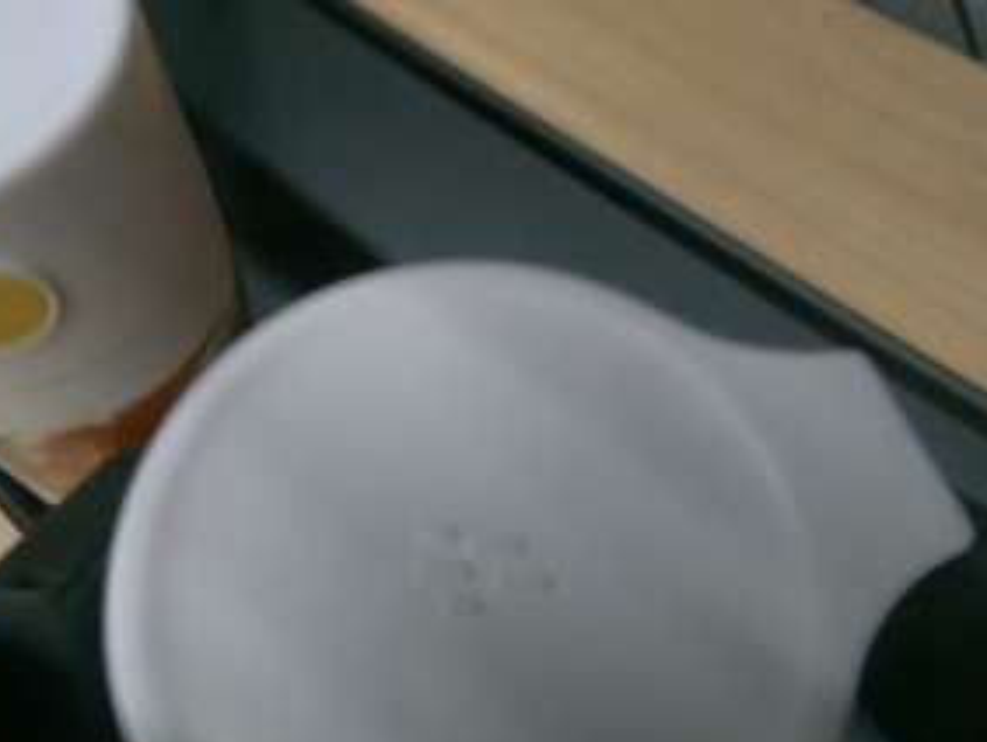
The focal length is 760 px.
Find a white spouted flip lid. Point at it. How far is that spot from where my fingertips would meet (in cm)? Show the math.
Where the fingertips would meet: pixel (475, 464), depth ≈ 11.2 cm
White spouted flip lid: pixel (533, 533), depth ≈ 6.8 cm
Forward = object depth - fingertip depth = 6.8 - 11.2 = -4.4 cm
Right of the fingertips ≈ 0.2 cm
Down from the fingertips ≈ 0.4 cm
Straight-line distance = √(forward² + right² + down²) = √((-4.4)² + 0.2² + 0.4²) = 4.4 cm
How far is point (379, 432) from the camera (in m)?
0.073
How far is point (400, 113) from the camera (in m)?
0.258
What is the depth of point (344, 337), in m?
0.078
